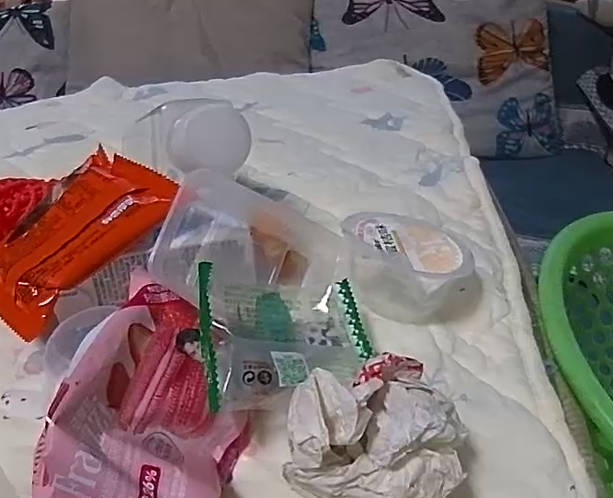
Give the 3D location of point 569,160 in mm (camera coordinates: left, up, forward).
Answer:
(-620, 237, 1245)

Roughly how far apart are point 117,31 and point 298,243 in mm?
1136

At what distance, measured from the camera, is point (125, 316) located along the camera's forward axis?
0.204 m

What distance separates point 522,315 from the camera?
284 millimetres

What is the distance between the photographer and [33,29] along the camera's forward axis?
3.958 ft

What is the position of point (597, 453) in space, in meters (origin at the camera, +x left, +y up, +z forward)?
(-0.140, -0.089, 0.229)

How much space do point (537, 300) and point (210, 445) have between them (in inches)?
8.21

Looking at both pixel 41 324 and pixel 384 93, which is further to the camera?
pixel 384 93

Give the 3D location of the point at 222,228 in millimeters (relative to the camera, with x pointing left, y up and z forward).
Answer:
(41, 11, 282)

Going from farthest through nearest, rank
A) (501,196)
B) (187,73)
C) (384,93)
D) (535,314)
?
(187,73) → (501,196) → (384,93) → (535,314)

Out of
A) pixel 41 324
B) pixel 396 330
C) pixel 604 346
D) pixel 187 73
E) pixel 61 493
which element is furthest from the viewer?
pixel 187 73

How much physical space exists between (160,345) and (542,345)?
19.3 cm

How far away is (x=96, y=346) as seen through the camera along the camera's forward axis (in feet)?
0.618

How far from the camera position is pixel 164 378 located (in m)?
0.203

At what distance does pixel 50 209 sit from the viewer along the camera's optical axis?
283 millimetres

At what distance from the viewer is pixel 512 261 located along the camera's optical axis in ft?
1.077

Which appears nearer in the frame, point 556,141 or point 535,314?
point 535,314

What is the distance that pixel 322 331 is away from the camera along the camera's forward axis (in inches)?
10.11

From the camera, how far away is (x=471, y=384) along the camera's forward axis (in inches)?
9.56

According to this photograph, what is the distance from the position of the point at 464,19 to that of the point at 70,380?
1218mm

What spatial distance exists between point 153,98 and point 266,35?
25.69 inches

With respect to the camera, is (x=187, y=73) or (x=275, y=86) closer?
(x=275, y=86)

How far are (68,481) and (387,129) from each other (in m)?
0.422
